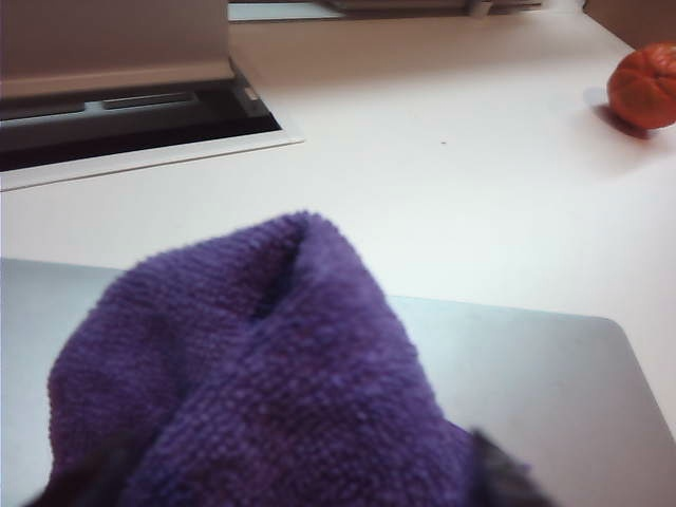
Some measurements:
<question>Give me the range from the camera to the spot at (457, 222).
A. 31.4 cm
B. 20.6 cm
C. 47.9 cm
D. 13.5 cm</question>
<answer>A</answer>
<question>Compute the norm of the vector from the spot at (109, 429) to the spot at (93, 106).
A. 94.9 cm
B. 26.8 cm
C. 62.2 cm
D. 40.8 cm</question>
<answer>B</answer>
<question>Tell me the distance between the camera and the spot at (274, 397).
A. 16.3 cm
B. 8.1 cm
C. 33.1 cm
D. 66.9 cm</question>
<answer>B</answer>
